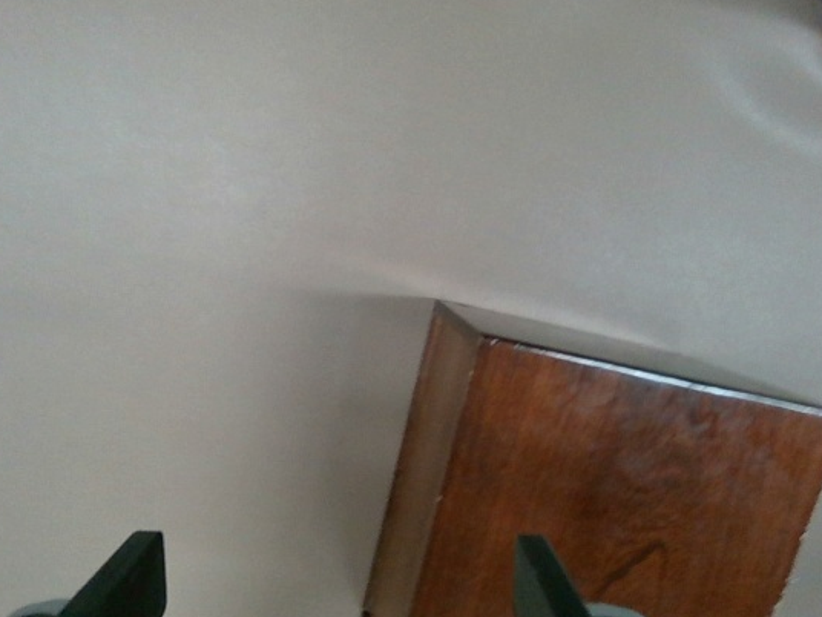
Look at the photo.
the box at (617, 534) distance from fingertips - 30.6cm.
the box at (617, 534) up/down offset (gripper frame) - Down by 9.2cm.
